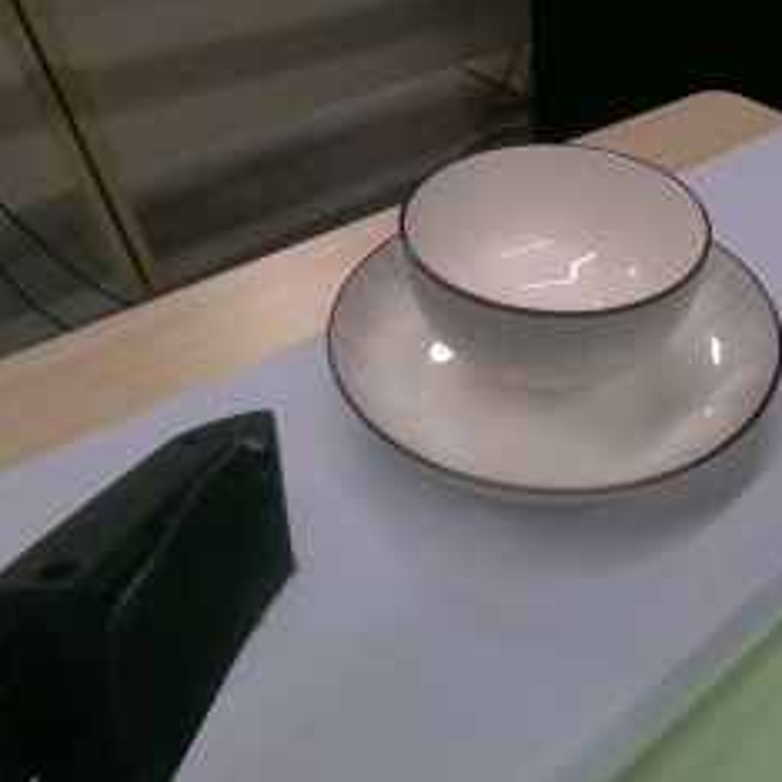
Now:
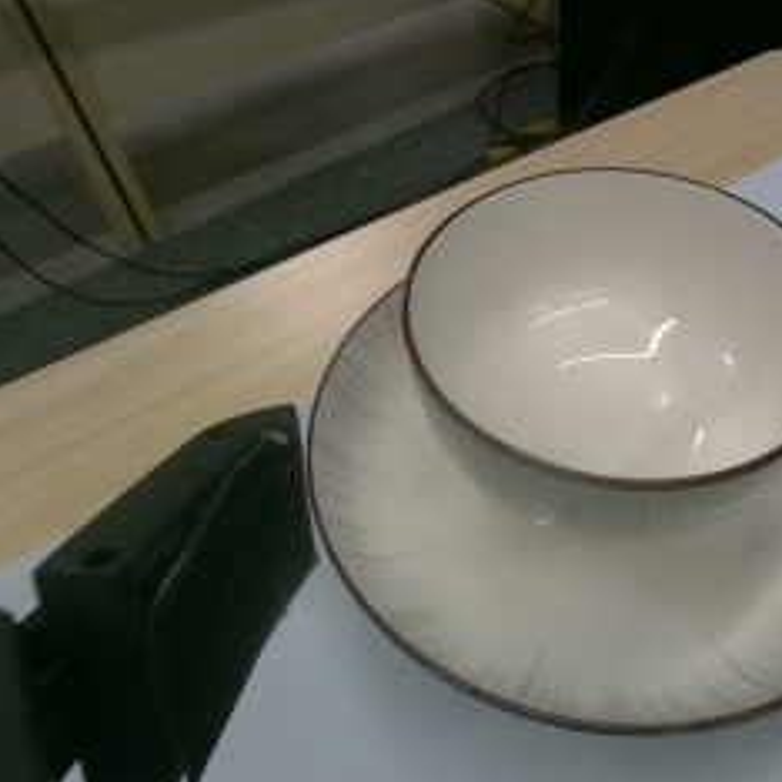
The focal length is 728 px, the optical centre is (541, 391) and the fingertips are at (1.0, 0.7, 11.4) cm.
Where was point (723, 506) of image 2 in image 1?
[629, 352]
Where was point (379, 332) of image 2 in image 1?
[378, 268]
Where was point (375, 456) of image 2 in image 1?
[379, 355]
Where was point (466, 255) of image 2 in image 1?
[446, 206]
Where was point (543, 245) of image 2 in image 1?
[502, 201]
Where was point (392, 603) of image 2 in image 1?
[395, 433]
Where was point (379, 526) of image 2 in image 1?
[384, 395]
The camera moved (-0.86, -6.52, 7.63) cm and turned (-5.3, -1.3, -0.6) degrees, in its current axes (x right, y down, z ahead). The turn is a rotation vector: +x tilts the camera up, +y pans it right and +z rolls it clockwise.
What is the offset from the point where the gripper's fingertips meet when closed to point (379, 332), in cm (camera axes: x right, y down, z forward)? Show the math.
Match in image 1: (378, 268)
Lens distortion: small
Corrected for the turn = (378, 268) rotated by (5.3, 1.3, 0.6) degrees = (394, 197)
Shift in y = 197 - 332 = -135 px
Pixels from centre = 197 - 391 = -194 px
Depth = (focal length * move down - pixels from centre * move ahead) / shift = (728 * (-6.52) - (-194) * 7.63) / (-135) = (-4746.56 - (-1480.22)) / (-135) = -3266.34 / (-135) = 24.2 cm
Right of the camera = (x - centre x) * depth / focal length = (379 - 541) * 24.2 / 728 = -5.4 cm
Down from the camera = (y - centre y) * depth / focal length = (332 - 391) * 24.2 / 728 = -2.0 cm
Offset = (right, down, depth) - fingertips = (-5.4, -2.0, 24.2) - (1.0, 0.7, 11.4) = (-6.4, -2.7, 12.8) cm
Between the fingers? no
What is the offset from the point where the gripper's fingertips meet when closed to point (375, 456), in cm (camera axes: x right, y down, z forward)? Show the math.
Match in image 1: (379, 355)
Lens distortion: small
Corrected for the turn = (379, 355) rotated by (5.3, 1.3, 0.6) degrees = (396, 286)
Shift in y = 286 - 456 = -170 px
Pixels from centre = 286 - 391 = -105 px
Depth = (focal length * move down - pixels from centre * move ahead) / shift = (728 * (-6.52) - (-105) * 7.63) / (-170) = (-4746.56 - (-801.15)) / (-170) = -3945.41 / (-170) = 23.2 cm
Right of the camera = (x - centre x) * depth / focal length = (375 - 541) * 23.2 / 728 = -5.3 cm
Down from the camera = (y - centre y) * depth / focal length = (456 - 391) * 23.2 / 728 = 2.1 cm
Offset = (right, down, depth) - fingertips = (-5.3, 2.1, 23.2) - (1.0, 0.7, 11.4) = (-6.3, 1.4, 11.8) cm
Between the fingers? no
